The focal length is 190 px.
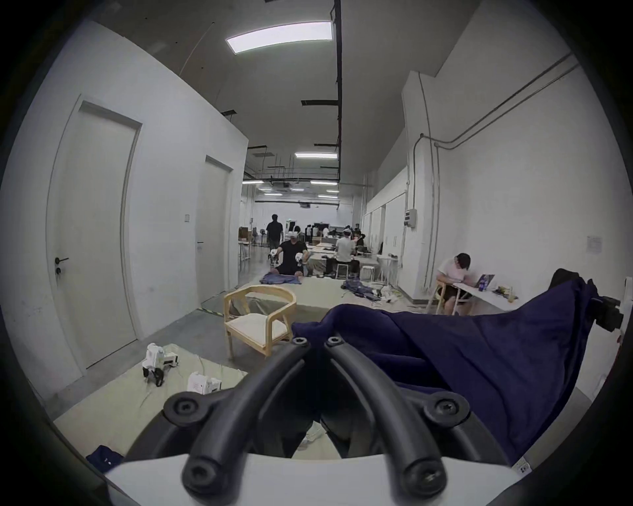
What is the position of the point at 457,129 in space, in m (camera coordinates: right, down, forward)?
(2.712, -2.405, 2.406)

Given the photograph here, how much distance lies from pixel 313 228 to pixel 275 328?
599.4 centimetres

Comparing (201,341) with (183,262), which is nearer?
(201,341)

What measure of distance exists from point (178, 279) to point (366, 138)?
757.6 centimetres

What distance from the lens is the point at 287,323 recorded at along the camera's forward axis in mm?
1342

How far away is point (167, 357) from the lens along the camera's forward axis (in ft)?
2.356

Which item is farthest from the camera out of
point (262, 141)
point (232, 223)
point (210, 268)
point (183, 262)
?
point (262, 141)

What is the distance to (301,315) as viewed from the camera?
6.047 feet

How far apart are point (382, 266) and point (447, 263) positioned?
108.08 inches

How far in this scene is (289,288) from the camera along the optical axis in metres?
2.318

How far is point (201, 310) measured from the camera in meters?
2.354

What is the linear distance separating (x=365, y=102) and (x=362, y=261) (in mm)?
4773

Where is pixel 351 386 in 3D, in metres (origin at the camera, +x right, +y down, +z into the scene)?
(0.014, 0.055, 0.064)

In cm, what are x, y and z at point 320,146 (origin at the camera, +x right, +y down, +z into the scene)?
(16.7, -488.5, 765.0)

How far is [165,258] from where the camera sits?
1.756m

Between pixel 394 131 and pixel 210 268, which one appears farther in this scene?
pixel 394 131

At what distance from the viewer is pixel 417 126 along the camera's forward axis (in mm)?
3104

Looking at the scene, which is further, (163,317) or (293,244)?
(293,244)

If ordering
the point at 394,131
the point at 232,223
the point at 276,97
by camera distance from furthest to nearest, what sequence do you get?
the point at 394,131, the point at 276,97, the point at 232,223

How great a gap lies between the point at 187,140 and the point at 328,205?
5883 millimetres

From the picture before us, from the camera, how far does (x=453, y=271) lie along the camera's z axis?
90.16 inches

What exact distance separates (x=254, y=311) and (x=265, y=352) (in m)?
0.780

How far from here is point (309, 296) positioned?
2.109 m
